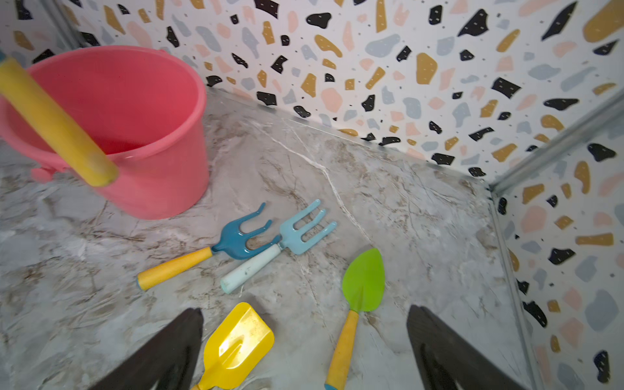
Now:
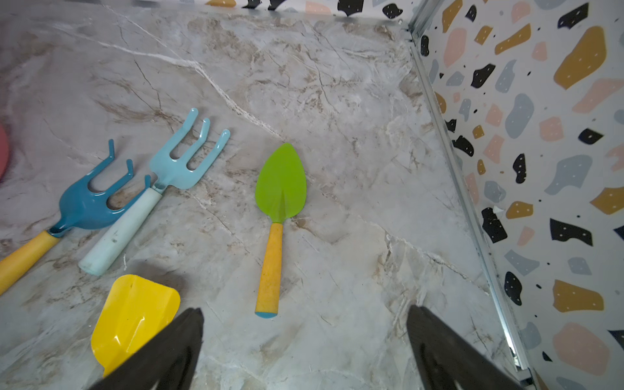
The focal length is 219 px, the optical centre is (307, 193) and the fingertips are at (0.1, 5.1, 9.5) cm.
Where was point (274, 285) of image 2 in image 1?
[346, 367]
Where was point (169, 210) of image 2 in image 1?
[279, 264]
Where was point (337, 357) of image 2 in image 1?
out of view
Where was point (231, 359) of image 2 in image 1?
out of view
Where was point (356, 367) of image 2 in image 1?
out of view
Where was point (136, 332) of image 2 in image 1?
[232, 352]
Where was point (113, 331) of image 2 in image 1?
[220, 342]
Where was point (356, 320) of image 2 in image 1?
out of view
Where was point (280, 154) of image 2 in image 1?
[368, 255]
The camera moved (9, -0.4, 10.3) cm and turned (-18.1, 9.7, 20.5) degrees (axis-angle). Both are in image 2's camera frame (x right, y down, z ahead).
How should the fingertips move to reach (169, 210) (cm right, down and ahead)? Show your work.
In image 1: (279, 264)
Lens distortion: small
With the camera's turn undone = (279, 264) rotated by (18.1, -9.7, -20.5) degrees = (258, 206)
Disparity in x = 258 - 169 = 89 px
Pixels from centre = 258 - 307 = -49 px
Depth = (focal length · move right - pixels from centre · move ahead) / disparity = (219 · 9 - (-49) · 10.3) / 89 = (1971 - (-504.7)) / 89 = 2475.7 / 89 = 27.8 cm
Right of the camera ≈ -17.5 cm
Down from the camera ≈ 1.9 cm
Offset = (right, down, depth) - fingertips = (-17.5, 1.9, 27.8) - (0.1, 5.1, 9.5) = (-17.6, -3.2, 18.3) cm
Between the fingers? no
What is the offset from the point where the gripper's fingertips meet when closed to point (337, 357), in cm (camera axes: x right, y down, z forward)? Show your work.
In image 1: out of view, so can't triangulate
Depth by eye ≈ 26.8 cm
Right of the camera ≈ 3.7 cm
Down from the camera ≈ 18.8 cm
Offset = (right, down, depth) - fingertips = (3.7, 18.8, 26.8) - (0.1, 5.1, 9.5) = (3.6, 13.7, 17.3) cm
Between the fingers? no
